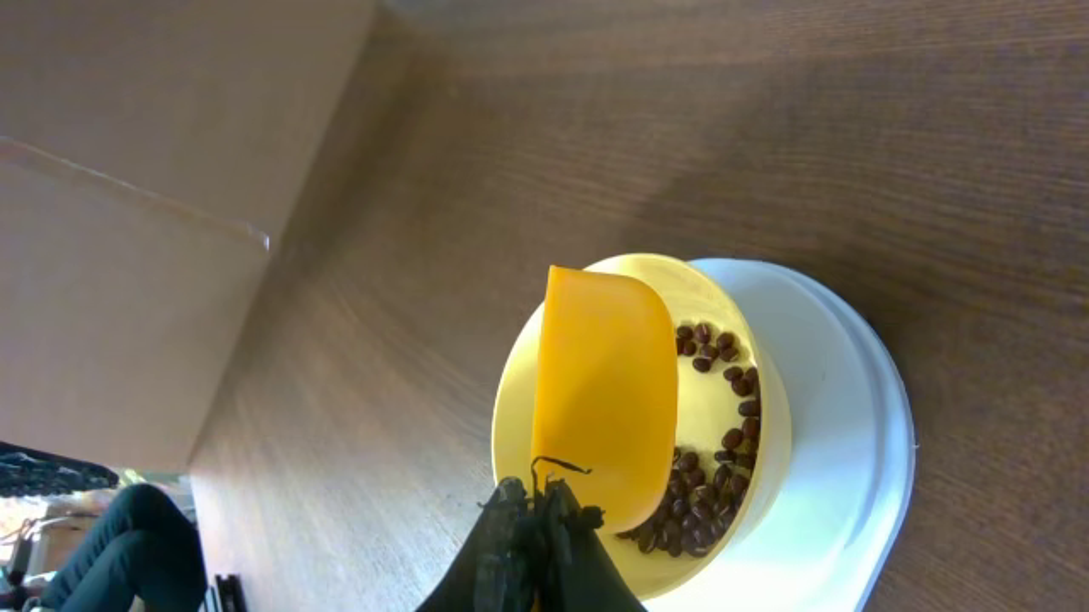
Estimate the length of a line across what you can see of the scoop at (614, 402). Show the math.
Physical span: about 3.3 cm
Edge pixels: (536, 396), (675, 407)
Span in the image = sqrt((675 - 536)^2 + (407 - 396)^2) = 139 px
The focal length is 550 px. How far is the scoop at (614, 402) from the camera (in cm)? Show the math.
Depth = focal length * physical span / span in the image = 550 * 3.3 / 139 = 13.1 cm
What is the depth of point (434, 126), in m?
0.581
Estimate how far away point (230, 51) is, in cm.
76.7
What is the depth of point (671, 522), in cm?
20.5
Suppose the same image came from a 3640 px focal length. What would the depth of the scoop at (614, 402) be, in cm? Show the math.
Depth = focal length * physical span / span in the image = 3640 * 3.3 / 139 = 86.4 cm
